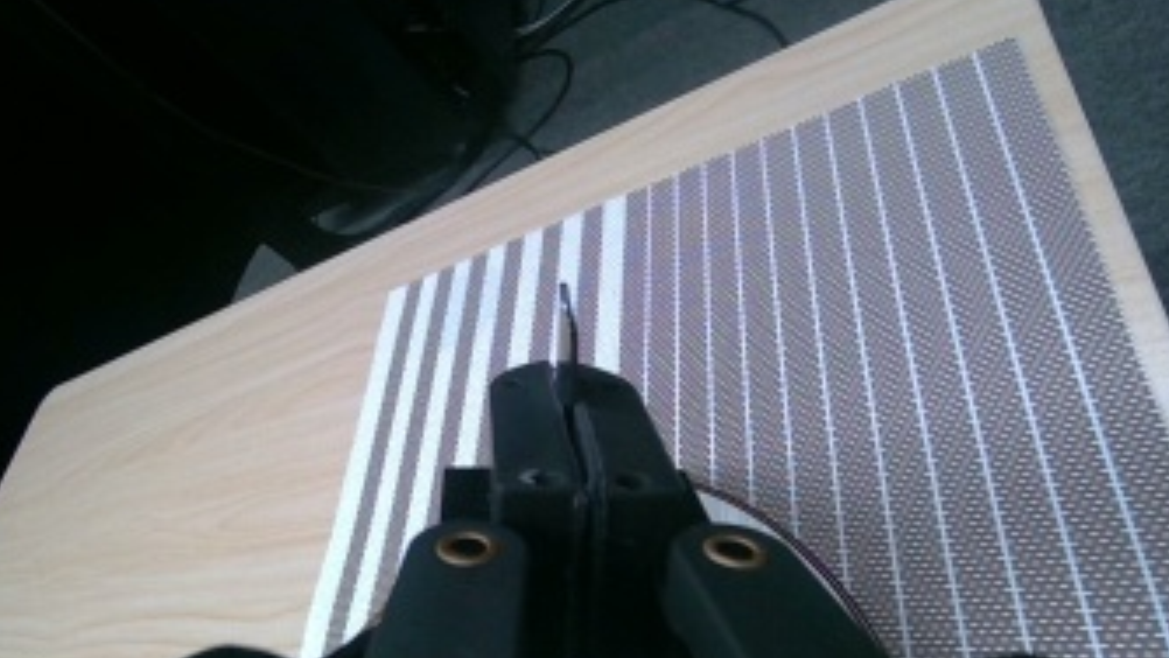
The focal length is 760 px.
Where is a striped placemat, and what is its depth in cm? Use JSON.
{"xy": [848, 306], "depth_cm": 25.2}
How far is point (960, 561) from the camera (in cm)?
19.7
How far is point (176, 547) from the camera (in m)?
0.44
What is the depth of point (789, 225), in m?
0.28
